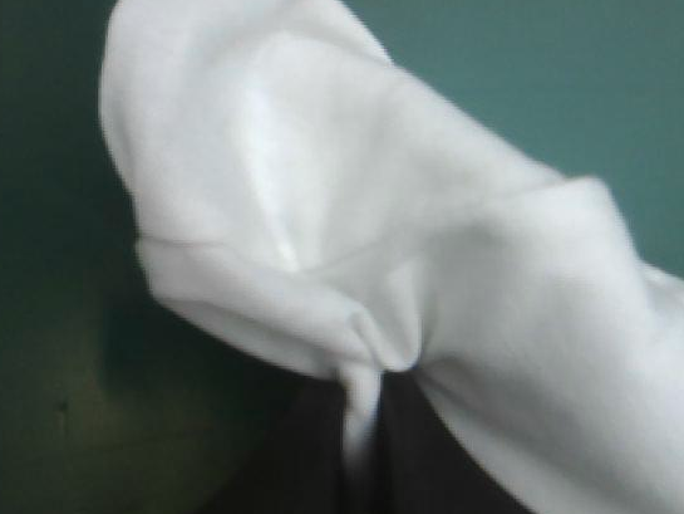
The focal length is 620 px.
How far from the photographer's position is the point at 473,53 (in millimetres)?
121

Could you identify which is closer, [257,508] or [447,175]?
[257,508]

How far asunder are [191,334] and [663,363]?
8.8cm

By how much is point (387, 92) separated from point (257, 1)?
2.8cm

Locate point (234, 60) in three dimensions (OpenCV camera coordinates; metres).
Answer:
(-0.019, -0.035, 0.110)

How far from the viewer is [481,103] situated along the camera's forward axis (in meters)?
0.122

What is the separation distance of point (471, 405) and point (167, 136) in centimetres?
7.1

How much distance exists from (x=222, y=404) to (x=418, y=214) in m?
0.059

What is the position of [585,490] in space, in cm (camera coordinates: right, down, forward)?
(4.2, 4.0, 10.8)

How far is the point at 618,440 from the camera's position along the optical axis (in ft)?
0.332

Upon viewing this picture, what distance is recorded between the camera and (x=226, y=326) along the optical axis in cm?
11.5

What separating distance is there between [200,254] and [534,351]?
0.059 m

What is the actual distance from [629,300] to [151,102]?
0.088m

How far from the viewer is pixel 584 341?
0.101 meters

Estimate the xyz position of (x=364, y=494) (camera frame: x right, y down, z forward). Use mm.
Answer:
(4, 39, 104)

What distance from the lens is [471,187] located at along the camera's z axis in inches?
4.23

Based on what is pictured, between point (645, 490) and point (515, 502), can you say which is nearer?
point (515, 502)

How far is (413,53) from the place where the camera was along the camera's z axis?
0.396ft

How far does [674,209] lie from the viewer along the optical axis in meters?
0.125

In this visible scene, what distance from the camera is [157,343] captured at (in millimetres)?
130

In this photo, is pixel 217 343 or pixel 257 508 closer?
pixel 257 508
